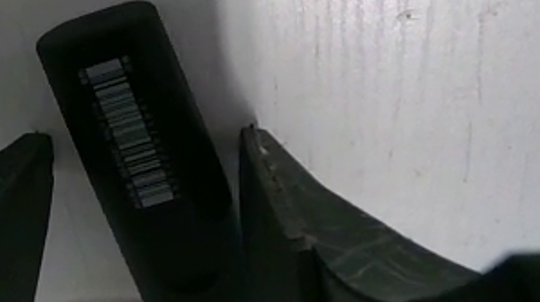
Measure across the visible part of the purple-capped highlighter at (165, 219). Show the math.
Actual size ≈ 2.4 cm
Endpoints: (118, 239), (229, 193)
Apparent size = √((229 − 118)² + (239 − 193)²) = 120 px
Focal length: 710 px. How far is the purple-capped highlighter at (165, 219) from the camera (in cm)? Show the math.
Depth = focal length × actual size ÷ apparent size = 710 × 2.4 ÷ 120 = 14.2 cm
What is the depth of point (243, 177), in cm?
13.4
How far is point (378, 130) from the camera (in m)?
0.148
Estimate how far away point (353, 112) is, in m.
0.147
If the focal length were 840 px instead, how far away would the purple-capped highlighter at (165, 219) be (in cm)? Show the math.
Depth = focal length × actual size ÷ apparent size = 840 × 2.4 ÷ 120 = 16.8 cm
